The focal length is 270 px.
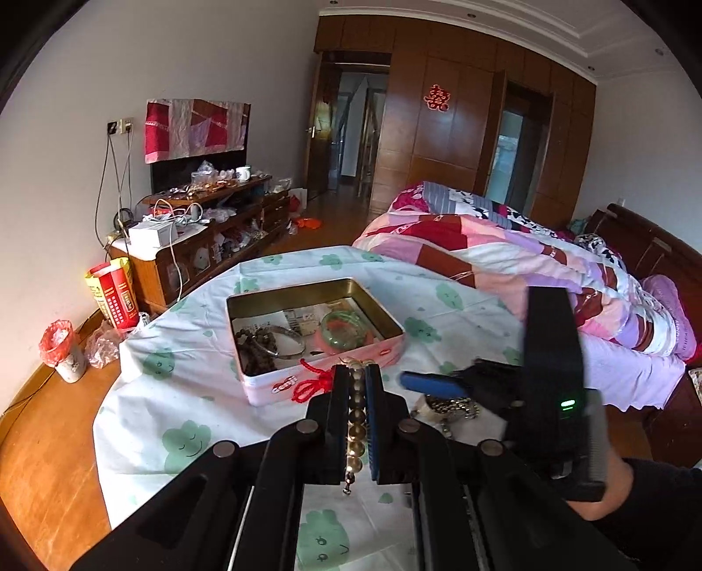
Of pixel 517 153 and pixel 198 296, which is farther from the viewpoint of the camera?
pixel 517 153

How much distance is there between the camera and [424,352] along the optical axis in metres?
0.36

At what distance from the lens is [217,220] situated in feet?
4.33

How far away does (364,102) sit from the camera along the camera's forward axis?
11.958 feet

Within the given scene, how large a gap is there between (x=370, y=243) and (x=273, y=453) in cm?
87.5

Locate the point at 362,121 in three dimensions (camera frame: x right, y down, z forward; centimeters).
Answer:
(14.9, -308.6, 387.1)

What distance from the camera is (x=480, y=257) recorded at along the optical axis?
815mm

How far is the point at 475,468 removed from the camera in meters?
0.06

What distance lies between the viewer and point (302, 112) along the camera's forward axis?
98.76 inches

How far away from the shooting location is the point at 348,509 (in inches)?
6.93

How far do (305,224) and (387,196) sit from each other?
1216 millimetres

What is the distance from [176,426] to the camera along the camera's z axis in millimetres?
201

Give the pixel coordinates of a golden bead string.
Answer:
(356, 431)

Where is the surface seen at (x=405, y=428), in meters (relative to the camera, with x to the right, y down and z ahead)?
(0.016, 0.039, 0.077)

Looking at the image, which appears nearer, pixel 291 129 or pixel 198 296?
pixel 198 296

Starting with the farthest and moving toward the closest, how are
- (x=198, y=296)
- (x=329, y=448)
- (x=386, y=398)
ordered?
(x=198, y=296) → (x=386, y=398) → (x=329, y=448)

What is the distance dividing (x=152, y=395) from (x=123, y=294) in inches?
46.00

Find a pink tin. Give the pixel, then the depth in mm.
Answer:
[281, 387], 259 mm

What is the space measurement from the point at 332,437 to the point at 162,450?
0.22 m

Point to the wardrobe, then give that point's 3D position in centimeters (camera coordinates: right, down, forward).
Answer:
(437, 98), at (93.1, -228.4, 227.4)
